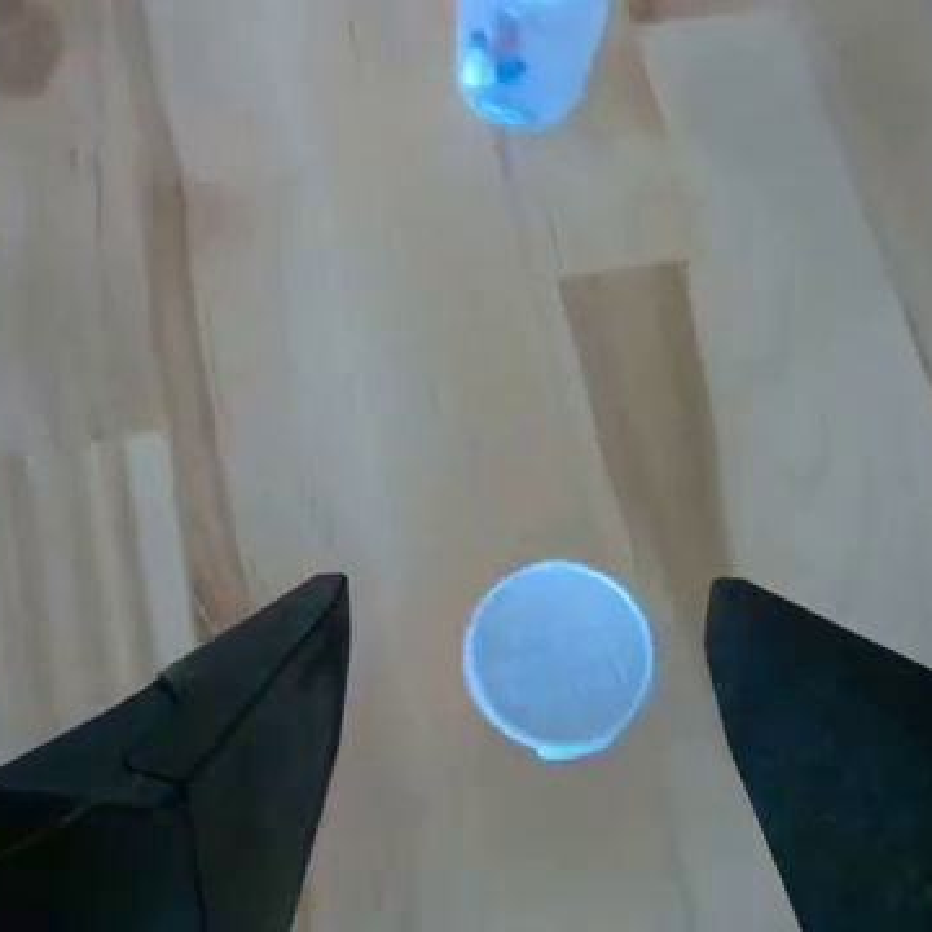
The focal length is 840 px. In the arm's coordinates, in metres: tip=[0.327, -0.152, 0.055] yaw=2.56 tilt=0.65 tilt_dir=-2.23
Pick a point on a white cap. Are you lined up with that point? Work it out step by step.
White cap: pixel (557, 643)
Going straight down, the gripper lands at: (539, 626)
Error right in the picture ~ 0.003 m
Error up in the picture ~ -0.003 m
Picture right, in the arm's axes = (cos(yaw), sin(yaw)) = (cos(2.56), sin(2.56)) = (-0.836, 0.549)
Picture up, in the arm's axes = (-sin(yaw), cos(yaw)) = (-0.549, -0.836)
Move = error right * picture right + error up * picture up = 0.003 * (-0.836, 0.549) + (-0.003) * (-0.549, -0.836) = (-0.001, 0.004) m
Goal = tip + move = (0.327, -0.152) + (-0.001, 0.004) = (0.326, -0.148) m
Length of the move = sqrt((-0.001)**2 + 0.004**2) = 0.004 m
Lined up (within 0.02 m)? 0.004 < 0.02, so yes
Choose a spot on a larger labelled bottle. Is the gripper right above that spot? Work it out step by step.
Larger labelled bottle: pixel (529, 40)
Going straight down, the gripper lands at: (539, 626)
Error right in the picture ~ 0.005 m
Error up in the picture ~ 0.130 m
Picture right, in the arm's axes = (cos(yaw), sin(yaw)) = (cos(2.56), sin(2.56)) = (-0.836, 0.549)
Picture up, in the arm's axes = (-sin(yaw), cos(yaw)) = (-0.549, -0.836)
Move = error right * picture right + error up * picture up = 0.005 * (-0.836, 0.549) + 0.130 * (-0.549, -0.836) = (-0.076, -0.106) m
Goal = tip + move = (0.327, -0.152) + (-0.076, -0.106) = (0.251, -0.258) m
Length of the move = sqrt((-0.076)**2 + (-0.106)**2) = 0.130 m
Lined up (within 0.02 m)? 0.130 >= 0.02, so no
